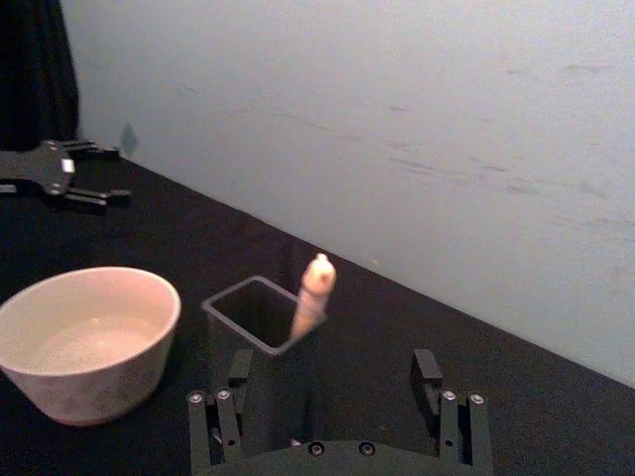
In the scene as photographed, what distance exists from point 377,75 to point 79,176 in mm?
603

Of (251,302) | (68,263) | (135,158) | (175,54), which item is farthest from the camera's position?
(135,158)

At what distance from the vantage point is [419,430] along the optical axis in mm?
328

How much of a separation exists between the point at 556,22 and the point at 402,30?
0.151 metres

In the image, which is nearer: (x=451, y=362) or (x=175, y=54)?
(x=451, y=362)

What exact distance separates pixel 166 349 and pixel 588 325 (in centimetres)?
41.9

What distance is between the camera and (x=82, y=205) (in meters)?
0.390

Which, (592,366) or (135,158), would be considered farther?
(135,158)

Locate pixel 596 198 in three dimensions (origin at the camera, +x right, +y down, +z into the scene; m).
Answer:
(0.270, -0.038, 0.372)

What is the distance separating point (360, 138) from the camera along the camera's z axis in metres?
0.505

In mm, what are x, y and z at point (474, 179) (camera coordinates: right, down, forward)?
(178, -65, 434)

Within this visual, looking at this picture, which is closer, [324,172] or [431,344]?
[431,344]

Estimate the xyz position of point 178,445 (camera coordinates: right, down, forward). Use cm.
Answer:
(-10.3, 15.5, 29.0)

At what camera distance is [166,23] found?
0.659 meters

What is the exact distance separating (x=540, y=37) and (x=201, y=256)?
45.3 centimetres

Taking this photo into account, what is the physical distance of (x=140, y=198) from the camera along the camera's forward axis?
0.679 metres

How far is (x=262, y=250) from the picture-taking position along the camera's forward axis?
1.840 feet

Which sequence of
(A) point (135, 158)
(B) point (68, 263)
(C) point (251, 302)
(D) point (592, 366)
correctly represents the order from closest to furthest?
(C) point (251, 302) < (D) point (592, 366) < (B) point (68, 263) < (A) point (135, 158)

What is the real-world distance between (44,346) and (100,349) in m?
0.042

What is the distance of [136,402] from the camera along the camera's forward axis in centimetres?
30.6

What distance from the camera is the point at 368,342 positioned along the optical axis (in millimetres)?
415

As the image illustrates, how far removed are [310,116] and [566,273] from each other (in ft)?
1.200

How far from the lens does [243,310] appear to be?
0.897ft
